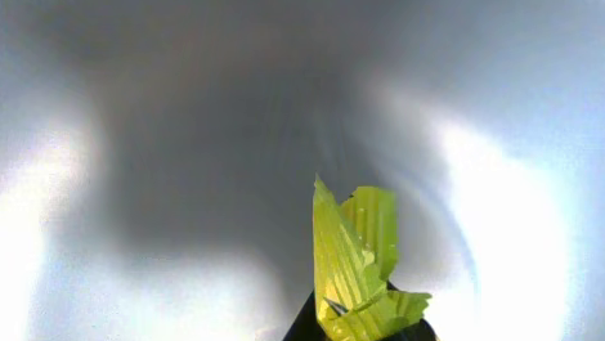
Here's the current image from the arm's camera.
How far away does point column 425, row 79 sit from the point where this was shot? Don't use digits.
Ninety-seven millimetres
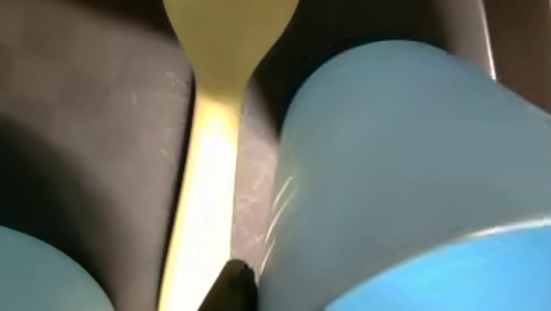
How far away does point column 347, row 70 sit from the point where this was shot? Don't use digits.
One hundred twenty-one millimetres
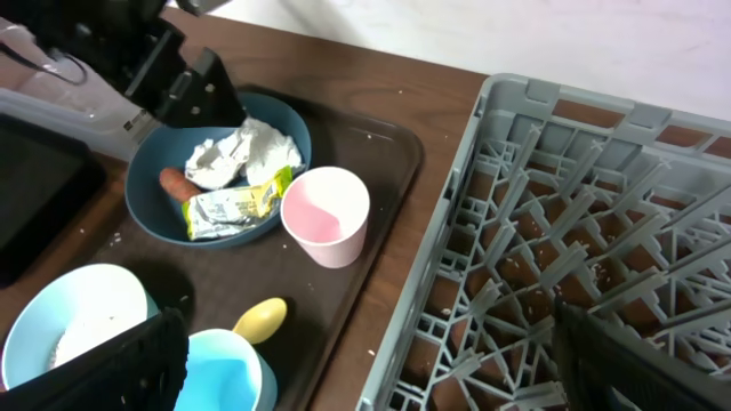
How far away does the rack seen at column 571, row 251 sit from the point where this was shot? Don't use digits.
Two hundred seventy-eight millimetres
